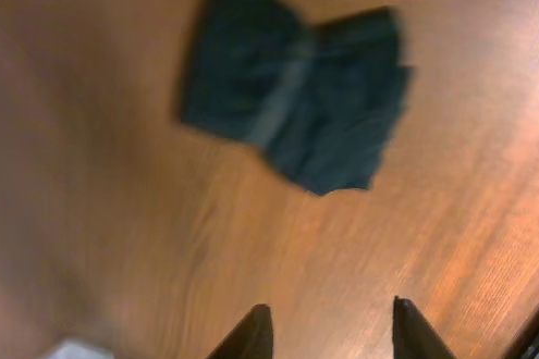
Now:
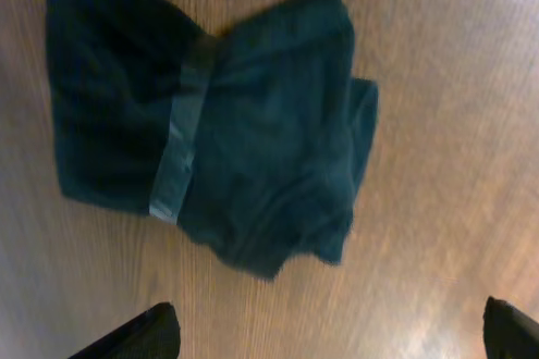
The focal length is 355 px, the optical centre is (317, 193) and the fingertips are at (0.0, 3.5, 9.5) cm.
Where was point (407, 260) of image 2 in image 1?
[411, 199]
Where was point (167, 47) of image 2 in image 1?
[288, 29]
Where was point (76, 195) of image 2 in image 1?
[196, 122]
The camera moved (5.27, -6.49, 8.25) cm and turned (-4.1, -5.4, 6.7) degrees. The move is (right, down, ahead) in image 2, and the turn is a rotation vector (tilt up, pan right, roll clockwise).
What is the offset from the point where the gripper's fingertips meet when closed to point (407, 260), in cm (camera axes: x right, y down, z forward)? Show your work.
Same point in image 1: (411, 199)
Lens distortion: small
Without the rotation = (411, 199) rotated by (4.1, 5.4, -6.7) degrees = (447, 160)
Parallax in y = 160 − 260 = -100 px
Pixels from centre = 160 − 193 = -33 px
Depth = (focal length × move down − pixels from centre × move ahead) / parallax = (355 × (-6.49) − (-33) × 8.25) / (-100) = (-2303.95 − (-272.25)) / (-100) = -2031.7 / (-100) = 20.3 cm
Right of the camera = (x − centre x) × depth / focal length = (407 − 317) × 20.3 / 355 = 5.1 cm
Down from the camera = (y − centre y) × depth / focal length = (260 − 193) × 20.3 / 355 = 3.8 cm
From the fingertips = (right, down, depth) − fingertips = (5.1, 3.8, 20.3) − (0.0, 3.5, 9.5) = (5.1, 0.3, 10.8) cm
Is that point where the fingertips would close? no
